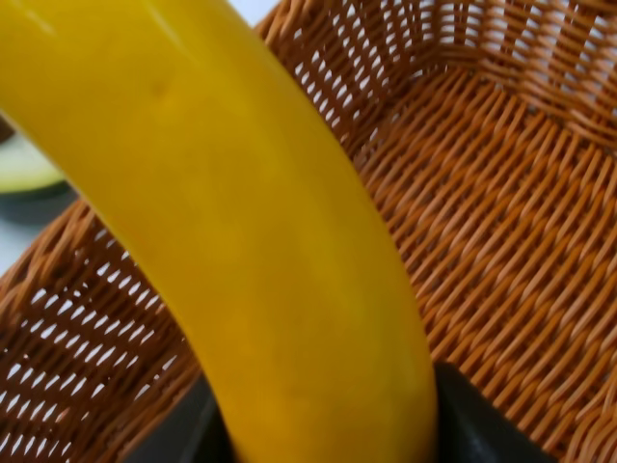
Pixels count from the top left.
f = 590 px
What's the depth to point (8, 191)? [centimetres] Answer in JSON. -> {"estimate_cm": 26.1}
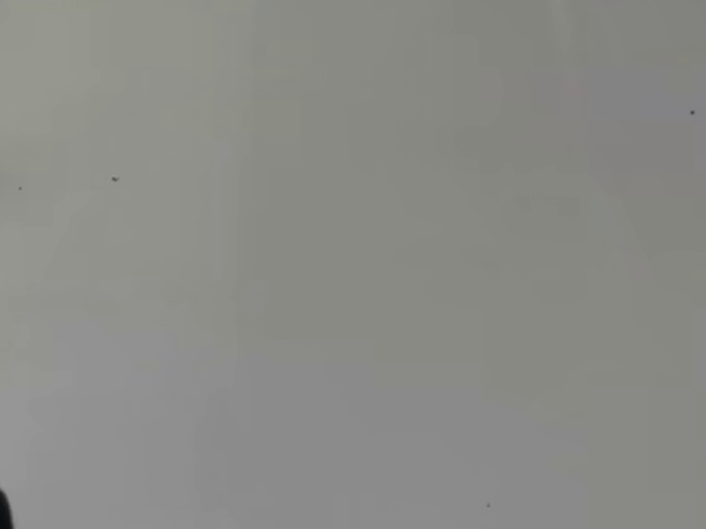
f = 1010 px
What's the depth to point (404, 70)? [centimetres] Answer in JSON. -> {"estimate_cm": 59.5}
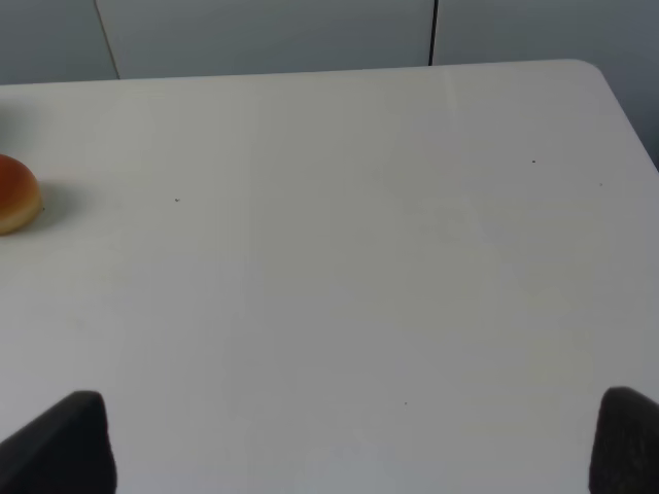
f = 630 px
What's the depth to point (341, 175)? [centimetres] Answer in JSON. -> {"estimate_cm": 55.5}
